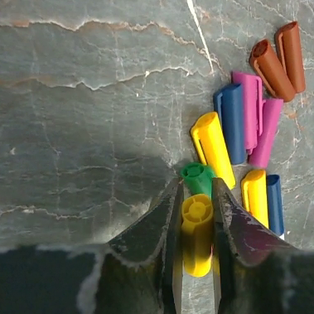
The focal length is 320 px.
Distance to the loose caps at (251, 115) exceeds distance to the yellow cap at (197, 234) by how much? Answer: 56 mm
Tell me if the point at (193, 199) is nearer to the camera than 60 mm. Write 1 for yes and 0 for no. Answer: 0
What's the as-the-crow-flies distance from the loose caps at (251, 115) to the yellow cap at (197, 234)? Answer: 82 mm
how much farther is the point at (308, 46) compared to the point at (205, 116) Answer: 48 mm
Using depth, how far is the point at (308, 46) from the point at (271, 189)? Answer: 100 mm
Length of the straight line joining the point at (193, 199) and the point at (233, 50)? Answer: 89 mm
